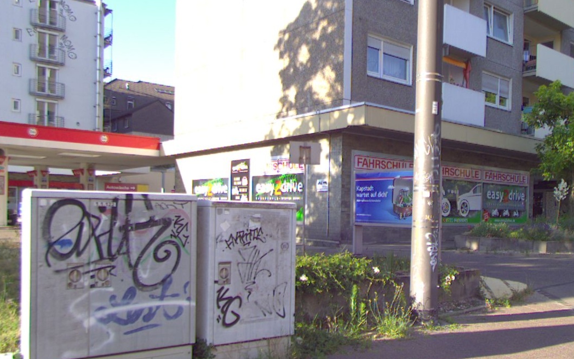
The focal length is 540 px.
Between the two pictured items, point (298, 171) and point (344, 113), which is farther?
point (298, 171)

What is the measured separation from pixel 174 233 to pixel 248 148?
698 inches

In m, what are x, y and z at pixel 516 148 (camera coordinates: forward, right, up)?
(21.55, 9.31, 1.21)

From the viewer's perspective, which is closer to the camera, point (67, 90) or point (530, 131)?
point (530, 131)

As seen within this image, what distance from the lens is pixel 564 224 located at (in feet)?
54.8

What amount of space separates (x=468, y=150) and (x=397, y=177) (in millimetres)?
13355

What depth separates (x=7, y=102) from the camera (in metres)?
45.9

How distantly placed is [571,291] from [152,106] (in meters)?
66.2

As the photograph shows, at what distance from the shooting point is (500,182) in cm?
2266

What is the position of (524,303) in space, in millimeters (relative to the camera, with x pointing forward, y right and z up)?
(7410, 3368, -1682)

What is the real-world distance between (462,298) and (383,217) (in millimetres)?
2166

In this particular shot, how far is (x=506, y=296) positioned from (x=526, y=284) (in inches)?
35.2

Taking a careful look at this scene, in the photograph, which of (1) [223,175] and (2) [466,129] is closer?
(2) [466,129]

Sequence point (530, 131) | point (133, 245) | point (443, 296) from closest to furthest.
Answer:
point (133, 245) < point (443, 296) < point (530, 131)

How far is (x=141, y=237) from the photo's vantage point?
4.02 meters

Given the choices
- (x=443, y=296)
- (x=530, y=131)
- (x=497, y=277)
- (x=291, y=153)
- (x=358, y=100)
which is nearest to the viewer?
(x=443, y=296)

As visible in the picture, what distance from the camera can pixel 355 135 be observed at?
1756 cm

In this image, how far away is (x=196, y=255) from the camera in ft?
13.9

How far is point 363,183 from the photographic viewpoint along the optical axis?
954 centimetres

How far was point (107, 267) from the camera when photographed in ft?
12.8

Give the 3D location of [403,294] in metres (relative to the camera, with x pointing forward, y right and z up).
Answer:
(6.89, 1.52, -1.43)

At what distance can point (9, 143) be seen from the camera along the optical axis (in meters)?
24.6

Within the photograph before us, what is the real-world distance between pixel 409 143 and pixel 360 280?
13475mm
